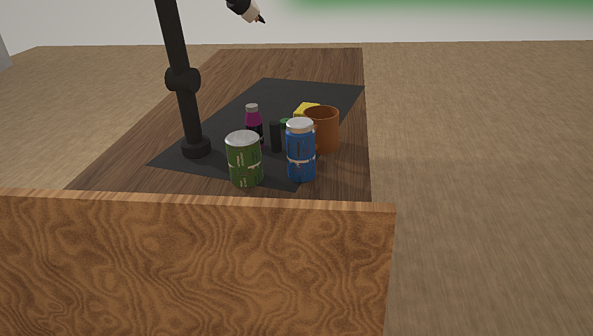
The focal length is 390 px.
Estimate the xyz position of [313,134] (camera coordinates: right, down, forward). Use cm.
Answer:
(3.6, -7.1, 82.4)

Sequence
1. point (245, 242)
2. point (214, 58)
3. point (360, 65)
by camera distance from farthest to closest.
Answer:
point (214, 58), point (360, 65), point (245, 242)

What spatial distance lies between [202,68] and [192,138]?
0.775 m

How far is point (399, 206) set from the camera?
7.046 feet

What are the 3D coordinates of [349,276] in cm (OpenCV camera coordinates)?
(7.5, 15.2, 55.2)

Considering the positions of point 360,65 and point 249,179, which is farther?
point 360,65

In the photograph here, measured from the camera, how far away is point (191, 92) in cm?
92.1

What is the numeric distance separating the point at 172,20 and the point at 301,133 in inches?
14.18

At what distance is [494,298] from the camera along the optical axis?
1599 mm

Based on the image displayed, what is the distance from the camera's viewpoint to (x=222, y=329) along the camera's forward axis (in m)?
0.650

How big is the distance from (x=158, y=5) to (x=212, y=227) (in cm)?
52.3

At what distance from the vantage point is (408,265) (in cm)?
177.4

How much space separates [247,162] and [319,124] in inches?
8.43

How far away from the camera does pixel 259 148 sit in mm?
838

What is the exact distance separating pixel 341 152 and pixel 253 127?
229 mm

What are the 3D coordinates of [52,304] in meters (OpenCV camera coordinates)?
(-0.418, 0.233, 0.673)

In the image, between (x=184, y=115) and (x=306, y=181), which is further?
(x=184, y=115)

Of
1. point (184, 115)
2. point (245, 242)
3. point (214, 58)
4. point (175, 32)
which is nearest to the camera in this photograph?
point (245, 242)

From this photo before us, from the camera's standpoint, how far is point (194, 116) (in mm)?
948

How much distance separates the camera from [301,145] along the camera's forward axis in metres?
0.817

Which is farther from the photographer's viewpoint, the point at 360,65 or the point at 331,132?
the point at 360,65

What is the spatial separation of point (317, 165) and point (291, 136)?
15.0 cm

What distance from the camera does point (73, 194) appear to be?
0.550m
